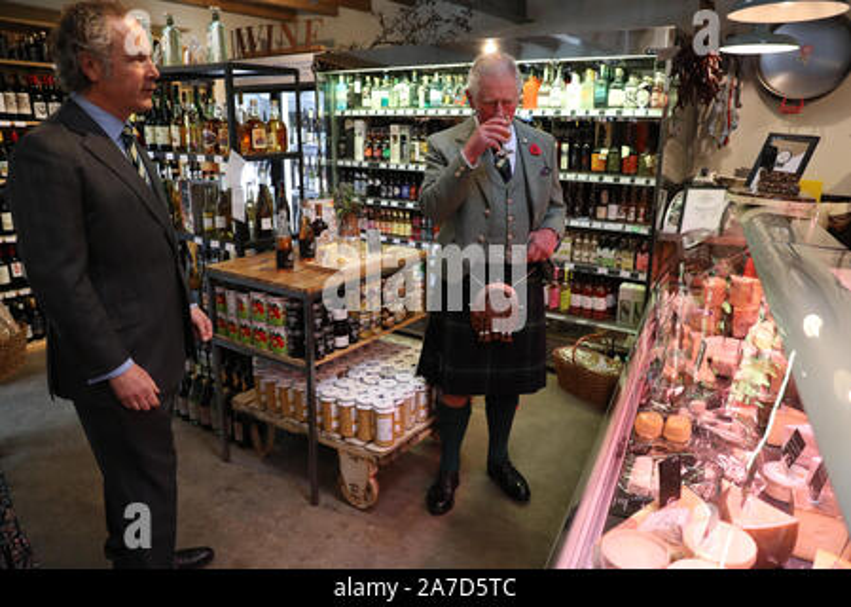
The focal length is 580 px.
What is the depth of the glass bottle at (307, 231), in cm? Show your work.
Edge pixels: (303, 209), (308, 260)
True size ≈ 27.0 cm
Size in pixels = √((308 - 303)² + (260 - 209)²) = 51 px
Distance from the camera = focal length × true size / size in pixels = 580 × 27.0 / 51 = 307.1 cm
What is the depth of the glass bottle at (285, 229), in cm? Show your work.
Edge pixels: (279, 197), (286, 269)
True size ≈ 35.5 cm
Size in pixels = √((286 - 279)² + (269 - 197)²) = 72 px
Distance from the camera = focal length × true size / size in pixels = 580 × 35.5 / 72 = 286.0 cm
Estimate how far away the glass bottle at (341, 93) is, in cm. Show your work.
Edge pixels: (341, 75), (341, 111)
True size ≈ 33.5 cm
Size in pixels = 111 - 75 = 36 px
Distance from the camera = focal length × true size / size in pixels = 580 × 33.5 / 36 = 539.7 cm
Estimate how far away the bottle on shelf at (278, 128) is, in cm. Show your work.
Edge pixels: (274, 98), (279, 152)
True size ≈ 32.1 cm
Size in pixels = √((279 - 274)² + (152 - 98)²) = 54 px
Distance from the camera = focal length × true size / size in pixels = 580 × 32.1 / 54 = 344.8 cm
